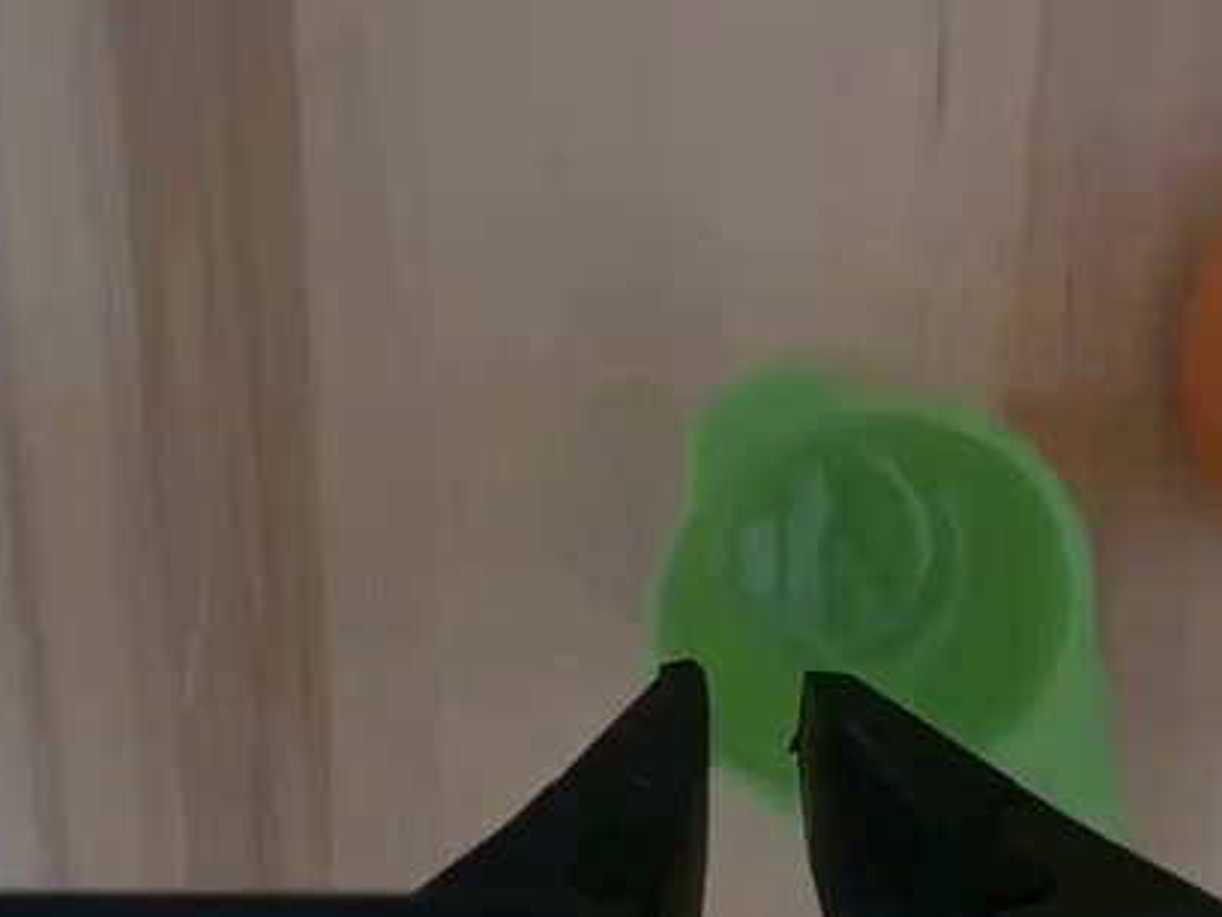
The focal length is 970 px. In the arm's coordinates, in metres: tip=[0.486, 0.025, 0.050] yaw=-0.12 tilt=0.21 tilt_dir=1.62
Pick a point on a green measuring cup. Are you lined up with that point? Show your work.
Green measuring cup: at (894, 585)
Where the gripper would land: (755, 634)
Offset right in the picture ≈ 0.021 m
Offset up in the picture ≈ 0.007 m
Picture right, in the arm's axes = (cos(yaw), sin(yaw)) = (cos(-0.12), sin(-0.12)) = (0.993, -0.120)
Picture up, in the arm's axes = (-sin(yaw), cos(yaw)) = (0.120, 0.993)
Move = offset right · picture right + offset up · picture up = 0.021 · (0.993, -0.120) + 0.007 · (0.120, 0.993) = (0.022, 0.004) m
New position = tip + move = (0.486, 0.025) + (0.022, 0.004) = (0.508, 0.029) m
Distance to move = √(0.022² + 0.004²) = 0.022 m
Lined up (within 0.02 m)? 0.022 ≥ 0.02, so no
